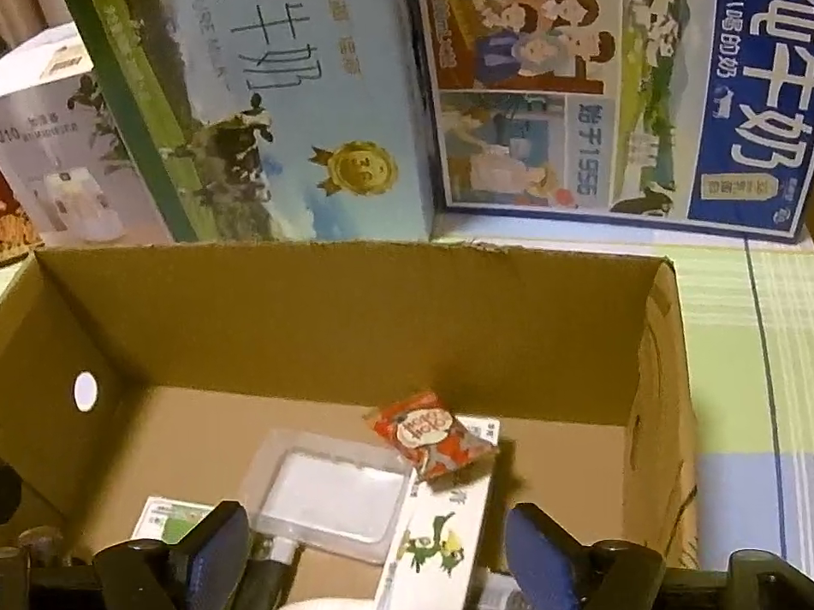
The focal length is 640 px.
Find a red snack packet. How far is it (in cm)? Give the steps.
Position in the image: (418, 428)
Opposite edges: (406, 457), (451, 413)
Apparent size = √((451 − 406)² + (457 − 413)²) = 63 px
Actual size ≈ 3.1 cm
Distance = focal length × actual size / apparent size = 640 × 3.1 / 63 = 31.5 cm
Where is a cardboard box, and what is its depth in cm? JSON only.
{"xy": [238, 7], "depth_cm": 32.0}
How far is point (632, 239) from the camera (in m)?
0.43
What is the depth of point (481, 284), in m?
0.27
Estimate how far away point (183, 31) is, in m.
0.34
